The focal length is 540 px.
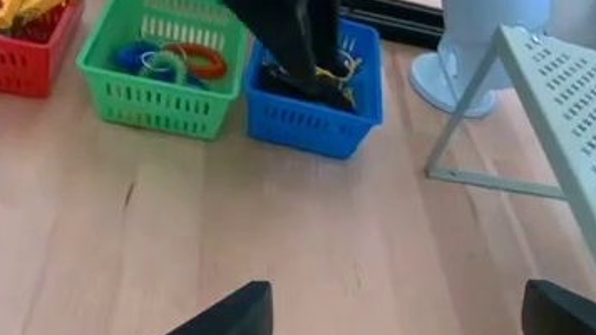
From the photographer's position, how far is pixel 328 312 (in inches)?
14.44

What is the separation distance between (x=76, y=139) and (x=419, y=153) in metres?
0.296

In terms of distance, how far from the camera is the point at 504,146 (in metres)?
0.561

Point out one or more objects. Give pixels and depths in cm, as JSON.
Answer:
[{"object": "green basket", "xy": [164, 57], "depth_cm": 46.0}]

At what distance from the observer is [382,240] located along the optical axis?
0.426 m

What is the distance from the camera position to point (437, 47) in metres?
0.669

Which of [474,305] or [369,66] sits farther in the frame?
[369,66]

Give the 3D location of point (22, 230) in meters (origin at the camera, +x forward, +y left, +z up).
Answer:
(0.362, 0.174, -0.041)

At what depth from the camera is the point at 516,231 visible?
0.469m

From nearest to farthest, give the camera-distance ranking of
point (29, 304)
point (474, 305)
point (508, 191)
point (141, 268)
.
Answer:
point (29, 304), point (141, 268), point (474, 305), point (508, 191)

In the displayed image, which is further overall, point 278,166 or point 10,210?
point 278,166

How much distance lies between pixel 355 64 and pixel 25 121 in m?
0.281

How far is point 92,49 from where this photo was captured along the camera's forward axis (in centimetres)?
43.1

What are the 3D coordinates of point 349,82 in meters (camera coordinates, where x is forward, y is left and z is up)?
(0.516, -0.049, 0.078)

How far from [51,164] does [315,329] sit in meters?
0.221

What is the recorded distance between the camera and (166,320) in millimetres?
337

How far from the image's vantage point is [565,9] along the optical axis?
3238mm

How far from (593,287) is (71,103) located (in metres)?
0.462
